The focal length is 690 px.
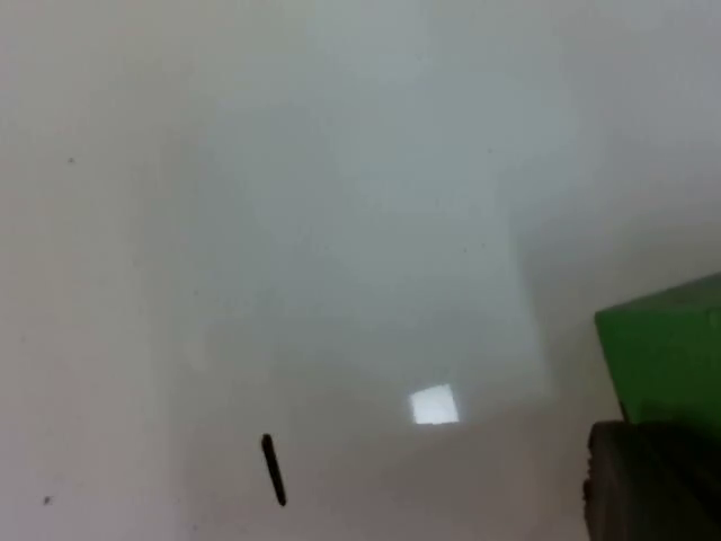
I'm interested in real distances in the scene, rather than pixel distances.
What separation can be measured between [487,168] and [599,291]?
0.034 meters

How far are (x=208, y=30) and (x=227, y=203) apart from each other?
33mm

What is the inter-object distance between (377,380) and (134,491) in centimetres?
4.7

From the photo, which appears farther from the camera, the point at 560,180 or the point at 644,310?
the point at 560,180

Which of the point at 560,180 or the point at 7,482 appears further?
the point at 560,180

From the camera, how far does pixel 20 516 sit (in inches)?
4.58

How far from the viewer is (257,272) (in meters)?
0.128

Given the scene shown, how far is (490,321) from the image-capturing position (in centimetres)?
13.6

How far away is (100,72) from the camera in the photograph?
0.414ft

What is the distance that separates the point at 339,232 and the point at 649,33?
3.18 inches

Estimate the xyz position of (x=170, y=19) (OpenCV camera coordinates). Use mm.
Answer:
(-36, -49, 130)

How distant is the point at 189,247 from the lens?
12.6cm

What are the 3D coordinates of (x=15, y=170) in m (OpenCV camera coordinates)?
(-0.061, -0.020, 0.122)

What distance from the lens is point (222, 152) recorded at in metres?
0.129

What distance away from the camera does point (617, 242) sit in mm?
143

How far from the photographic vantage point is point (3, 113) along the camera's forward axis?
0.122m

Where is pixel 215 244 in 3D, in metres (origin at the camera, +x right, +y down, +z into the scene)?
(-0.027, -0.007, 0.127)

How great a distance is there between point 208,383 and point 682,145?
0.357ft

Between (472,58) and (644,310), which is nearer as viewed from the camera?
(644,310)

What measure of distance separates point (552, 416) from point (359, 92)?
2.90 inches

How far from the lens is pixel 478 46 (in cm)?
14.1
